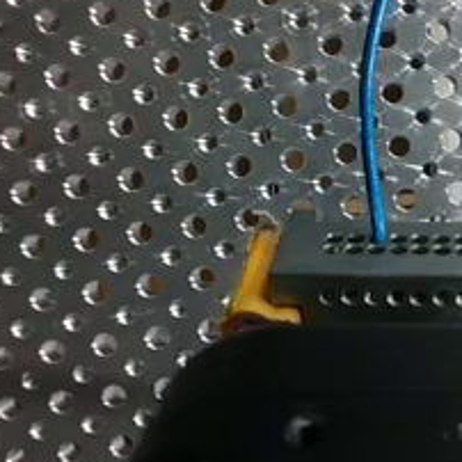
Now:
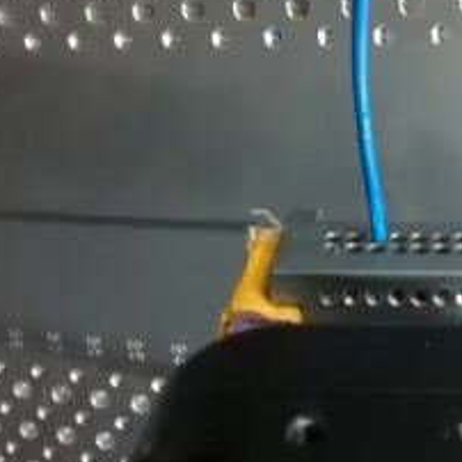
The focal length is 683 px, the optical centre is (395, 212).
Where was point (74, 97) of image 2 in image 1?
out of view
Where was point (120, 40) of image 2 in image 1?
out of view
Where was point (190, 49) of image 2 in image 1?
out of view
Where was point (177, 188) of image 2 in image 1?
out of view
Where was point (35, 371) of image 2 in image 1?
out of view
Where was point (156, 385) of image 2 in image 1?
out of view
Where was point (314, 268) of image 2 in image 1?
moved
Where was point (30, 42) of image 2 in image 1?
out of view
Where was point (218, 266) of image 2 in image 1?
out of view
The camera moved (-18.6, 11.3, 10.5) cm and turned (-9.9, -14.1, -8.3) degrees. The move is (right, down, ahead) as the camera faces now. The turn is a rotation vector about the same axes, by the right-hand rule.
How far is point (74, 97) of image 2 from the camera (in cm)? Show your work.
Match in image 1: out of view, so can't triangulate
Estimated depth ≈ 26.5 cm
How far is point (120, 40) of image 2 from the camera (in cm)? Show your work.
Match in image 1: out of view, so can't triangulate
Estimated depth ≈ 25.6 cm
